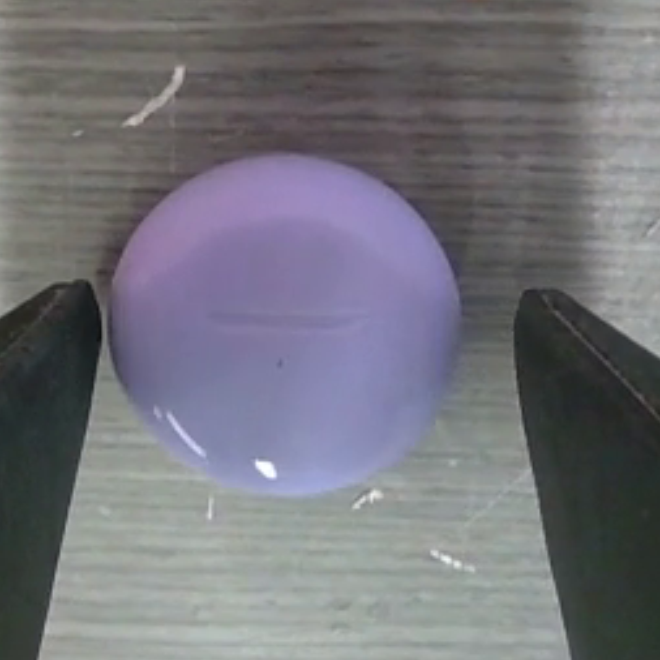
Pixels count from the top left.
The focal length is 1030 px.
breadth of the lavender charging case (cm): 4.8
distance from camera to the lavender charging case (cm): 13.5
